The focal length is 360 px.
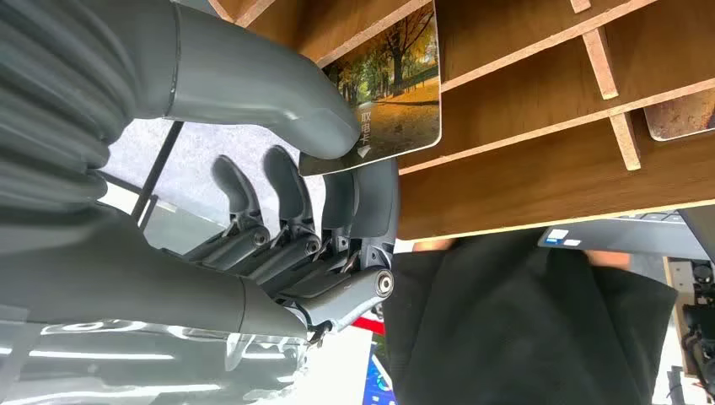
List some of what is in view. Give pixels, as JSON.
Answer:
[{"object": "card", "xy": [396, 89]}]

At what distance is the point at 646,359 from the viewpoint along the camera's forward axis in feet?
1.801
